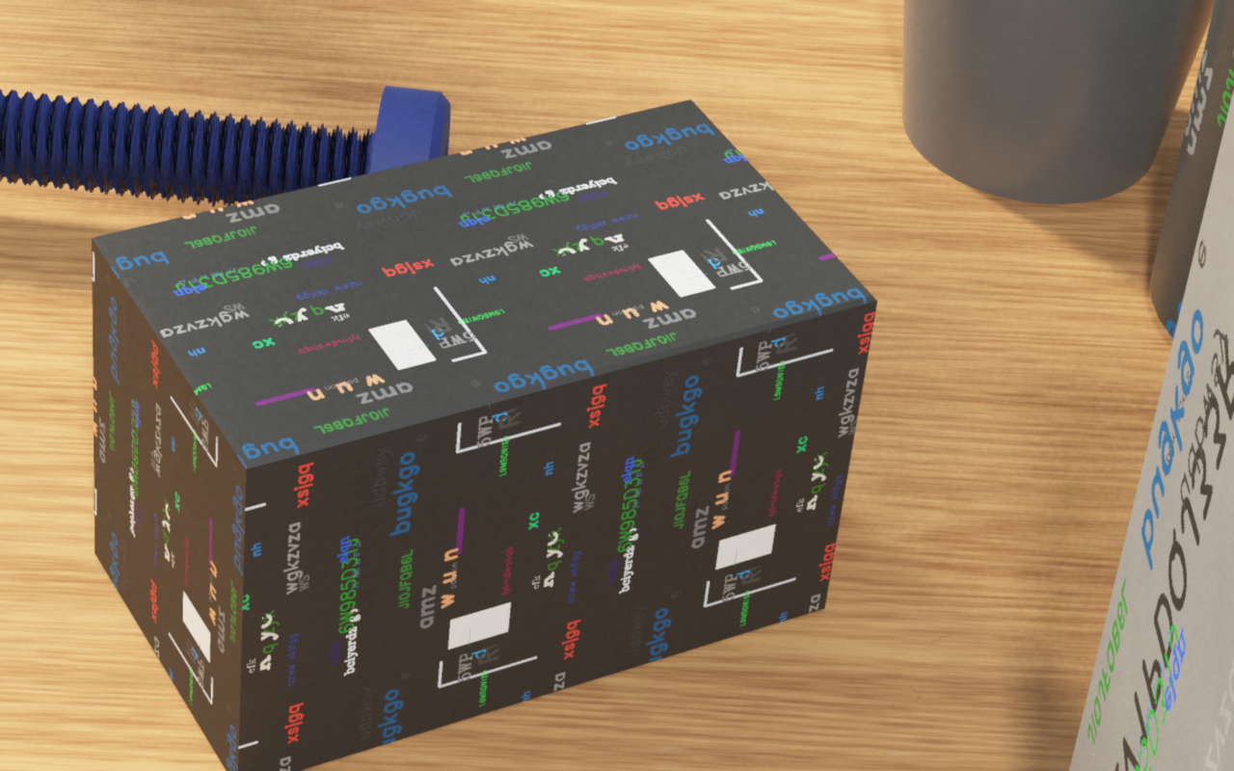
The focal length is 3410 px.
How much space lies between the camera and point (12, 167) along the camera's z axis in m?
0.70

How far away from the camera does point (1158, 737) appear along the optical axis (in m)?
0.48

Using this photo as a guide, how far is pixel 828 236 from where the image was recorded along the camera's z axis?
0.73 meters

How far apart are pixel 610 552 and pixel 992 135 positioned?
18.3 cm

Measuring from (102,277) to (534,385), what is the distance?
8.0cm

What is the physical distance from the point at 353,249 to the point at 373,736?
0.09 metres

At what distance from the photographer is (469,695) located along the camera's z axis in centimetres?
60.4

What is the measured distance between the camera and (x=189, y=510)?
575 millimetres

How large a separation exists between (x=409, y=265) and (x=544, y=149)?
4.4 centimetres

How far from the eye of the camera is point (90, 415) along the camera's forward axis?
0.67 meters

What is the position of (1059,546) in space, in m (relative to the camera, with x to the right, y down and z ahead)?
(0.086, 0.031, 0.660)

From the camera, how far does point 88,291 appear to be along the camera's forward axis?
0.69m

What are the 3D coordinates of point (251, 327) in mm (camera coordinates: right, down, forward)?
(-61, -10, 571)

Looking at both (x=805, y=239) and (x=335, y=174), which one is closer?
(x=805, y=239)

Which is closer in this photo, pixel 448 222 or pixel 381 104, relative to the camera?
pixel 448 222

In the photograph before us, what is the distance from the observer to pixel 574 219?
0.60 m

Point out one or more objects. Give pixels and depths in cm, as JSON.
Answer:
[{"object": "bolt", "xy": [206, 147], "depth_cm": 69.4}]

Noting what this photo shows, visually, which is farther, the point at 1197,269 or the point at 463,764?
the point at 463,764
